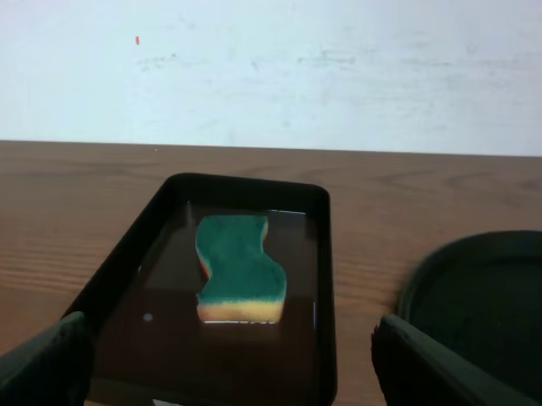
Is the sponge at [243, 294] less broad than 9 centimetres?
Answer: Yes.
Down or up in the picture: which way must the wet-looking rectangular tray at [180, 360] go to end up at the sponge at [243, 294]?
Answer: Up.
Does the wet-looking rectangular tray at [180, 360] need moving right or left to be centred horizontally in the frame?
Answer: Right.
